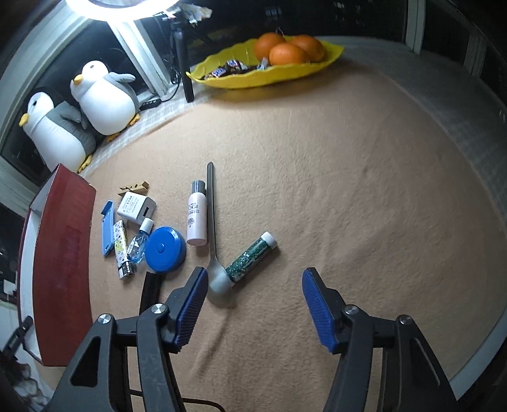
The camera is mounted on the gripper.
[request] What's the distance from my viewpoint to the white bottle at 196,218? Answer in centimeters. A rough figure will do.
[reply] The white bottle at 196,218 sits about 19 centimeters away.
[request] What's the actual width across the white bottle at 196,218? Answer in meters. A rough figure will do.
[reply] 0.02 meters, roughly.
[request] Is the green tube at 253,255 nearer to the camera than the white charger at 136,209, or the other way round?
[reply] Looks like the green tube.
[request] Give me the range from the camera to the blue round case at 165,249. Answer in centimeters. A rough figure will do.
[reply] Depth: 19 centimeters.
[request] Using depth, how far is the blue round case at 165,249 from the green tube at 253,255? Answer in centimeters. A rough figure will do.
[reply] roughly 10 centimeters
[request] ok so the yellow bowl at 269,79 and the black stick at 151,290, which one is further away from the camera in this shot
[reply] The farther one is the yellow bowl.
